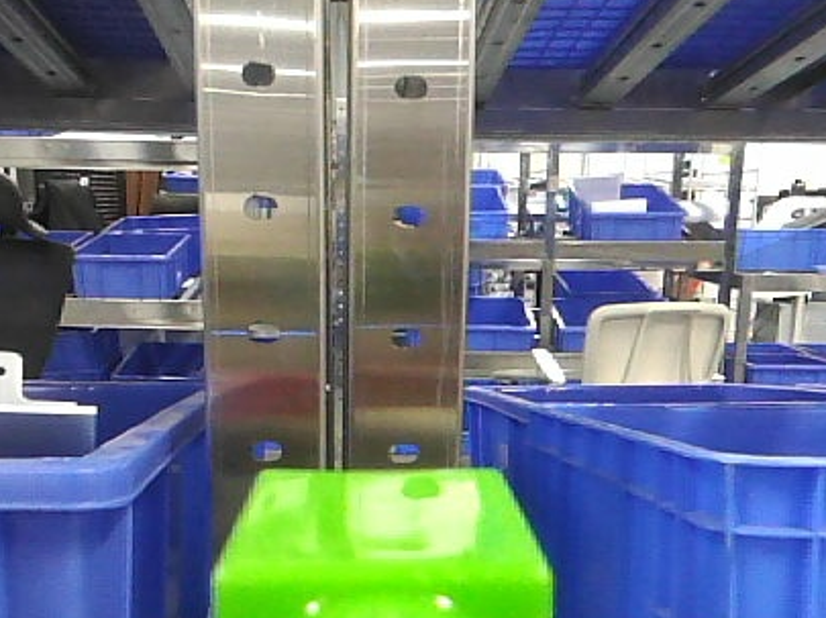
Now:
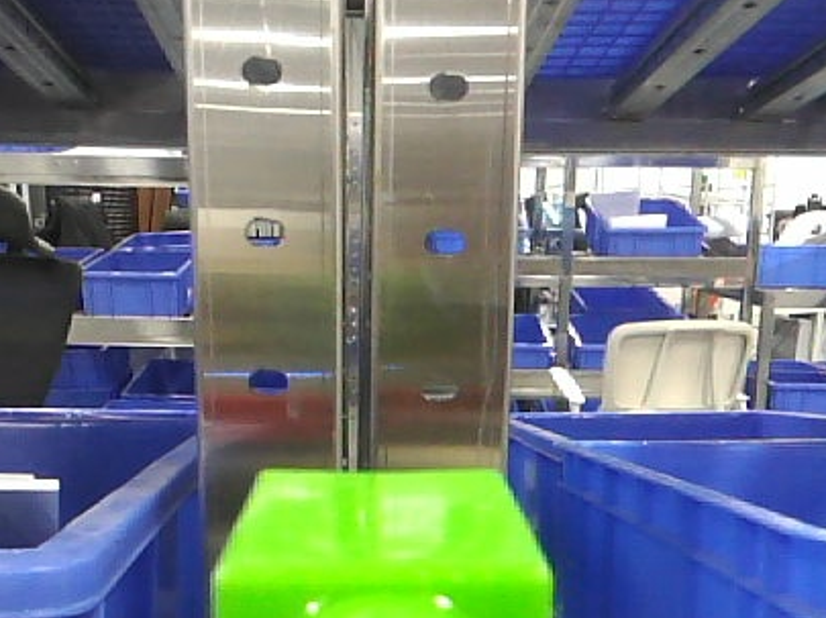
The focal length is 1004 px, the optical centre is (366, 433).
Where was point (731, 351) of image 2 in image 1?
[707, 333]
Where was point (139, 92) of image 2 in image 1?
[135, 81]
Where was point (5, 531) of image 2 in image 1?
[54, 445]
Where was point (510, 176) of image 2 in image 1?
[463, 163]
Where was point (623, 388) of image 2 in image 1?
[603, 368]
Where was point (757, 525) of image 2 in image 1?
[673, 454]
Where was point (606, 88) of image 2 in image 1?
[576, 78]
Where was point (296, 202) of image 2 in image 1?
[288, 185]
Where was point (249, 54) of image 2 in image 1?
[248, 59]
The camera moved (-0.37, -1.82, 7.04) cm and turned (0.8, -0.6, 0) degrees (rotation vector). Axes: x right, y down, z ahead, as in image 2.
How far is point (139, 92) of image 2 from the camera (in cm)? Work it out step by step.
Match in image 1: (135, 81)
Lens distortion: small
With the camera's turn undone = (135, 81) rotated by (-0.8, 0.6, 0) degrees = (147, 97)
Shift in x = 147 - 139 = 8 px, too small to triangulate
Depth by eye: about 108.5 cm
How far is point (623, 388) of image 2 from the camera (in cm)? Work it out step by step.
Match in image 1: (603, 368)
Lens distortion: small
With the camera's turn undone = (603, 368) rotated by (-0.8, 0.6, 0) degrees = (614, 382)
Shift in x = 614 - 623 = -9 px, too small to triangulate
Depth by eye: about 266.0 cm
